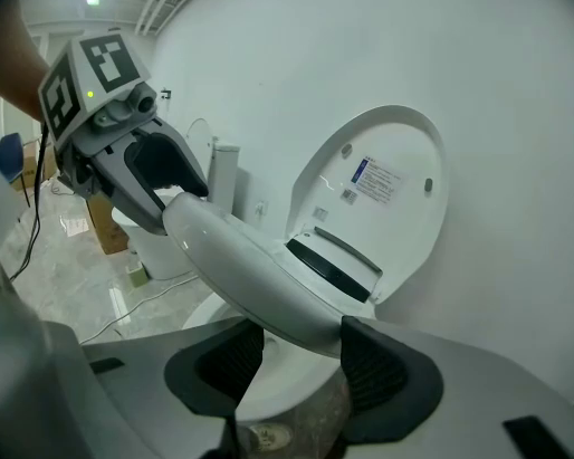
distance camera the surface at 356,209
Answer:
19.2 inches.
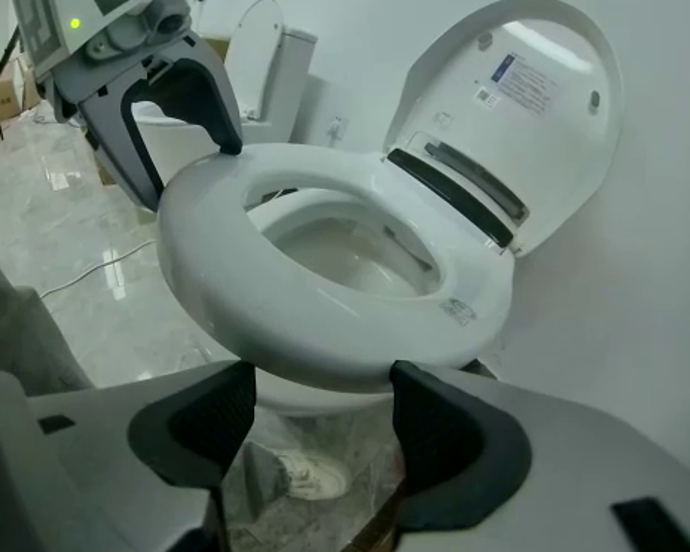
distance camera the surface at 484,125
Answer:
14.9 inches.
